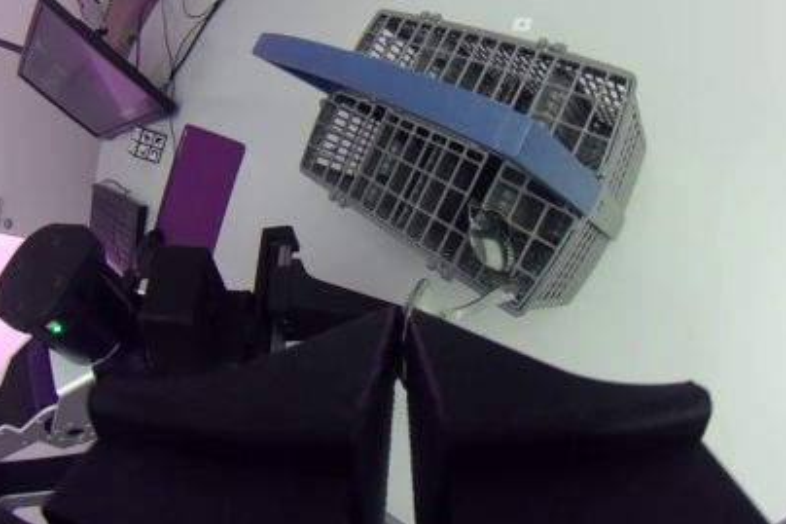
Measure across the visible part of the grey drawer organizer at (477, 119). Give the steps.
True span ≈ 14.3 cm
Edges: (399, 236), (480, 31)
Span in pixels = √((480 - 399)² + (236 - 31)²) = 220 px
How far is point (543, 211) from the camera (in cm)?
22.8
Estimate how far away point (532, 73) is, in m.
0.25
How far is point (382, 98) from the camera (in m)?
0.18
